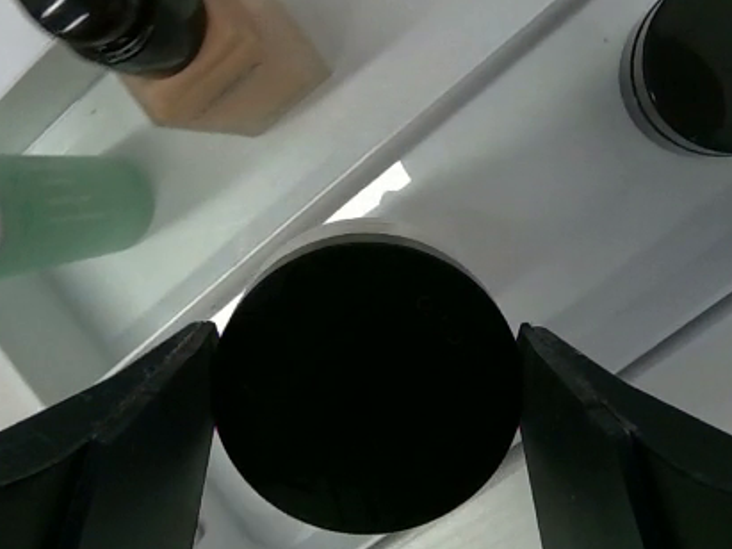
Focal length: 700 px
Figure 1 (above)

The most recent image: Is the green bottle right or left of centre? Left
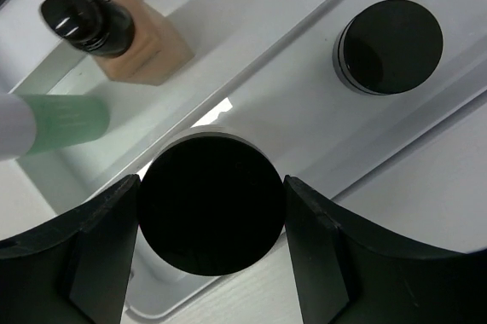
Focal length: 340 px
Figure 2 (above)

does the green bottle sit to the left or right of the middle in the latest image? Left
